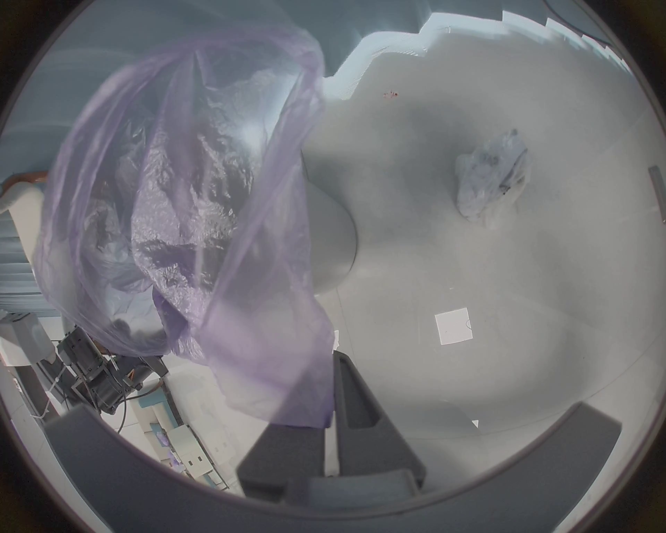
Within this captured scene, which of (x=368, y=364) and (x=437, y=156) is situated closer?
(x=437, y=156)

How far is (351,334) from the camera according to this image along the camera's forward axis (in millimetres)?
303

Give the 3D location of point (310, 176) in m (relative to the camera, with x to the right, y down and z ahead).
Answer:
(-0.043, -0.184, 0.347)

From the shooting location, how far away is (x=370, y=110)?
10.88 inches

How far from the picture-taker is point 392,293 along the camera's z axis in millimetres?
269

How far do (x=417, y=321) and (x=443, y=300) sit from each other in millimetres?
50

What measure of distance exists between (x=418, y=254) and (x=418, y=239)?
0.021 metres

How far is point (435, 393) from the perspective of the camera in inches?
8.82

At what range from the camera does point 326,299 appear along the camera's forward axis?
13.04 inches

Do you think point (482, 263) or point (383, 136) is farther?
point (383, 136)

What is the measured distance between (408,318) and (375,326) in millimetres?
57

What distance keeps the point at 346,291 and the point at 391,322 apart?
92 millimetres

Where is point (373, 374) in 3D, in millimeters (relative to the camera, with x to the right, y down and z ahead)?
(73, 186, 278)

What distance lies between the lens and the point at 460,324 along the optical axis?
0.708 ft

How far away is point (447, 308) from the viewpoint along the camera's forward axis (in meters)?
0.226

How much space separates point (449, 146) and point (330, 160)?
0.707 ft

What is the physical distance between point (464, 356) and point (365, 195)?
0.299 m

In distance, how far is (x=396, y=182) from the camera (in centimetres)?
26.5

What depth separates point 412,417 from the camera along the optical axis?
9.33 inches

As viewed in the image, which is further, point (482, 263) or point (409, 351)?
point (409, 351)

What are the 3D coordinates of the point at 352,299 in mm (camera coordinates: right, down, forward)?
(35, 56, 303)
